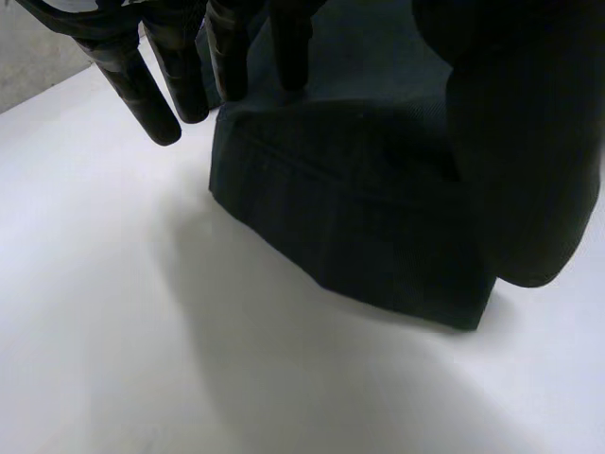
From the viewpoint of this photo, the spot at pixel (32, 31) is 49 centimetres away.
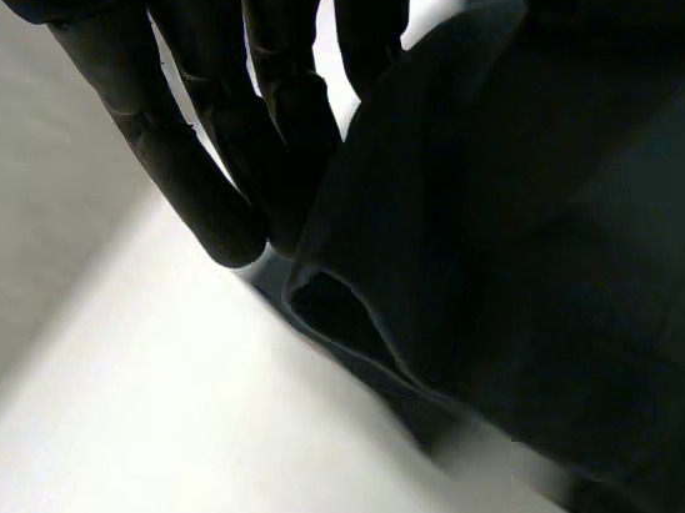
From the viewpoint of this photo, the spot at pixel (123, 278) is 55 centimetres away.
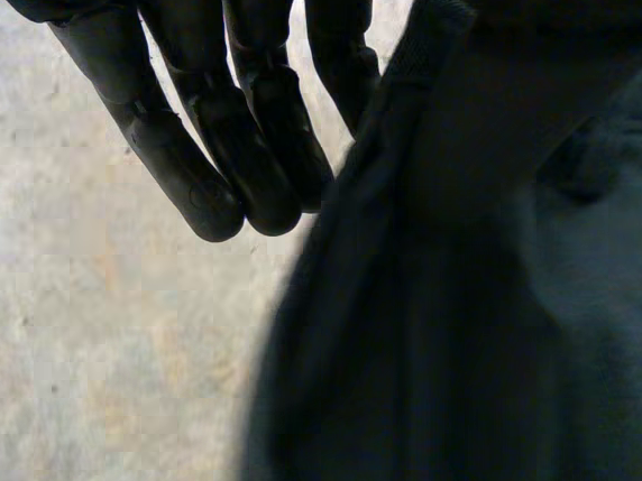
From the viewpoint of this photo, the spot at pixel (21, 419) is 54 centimetres away.
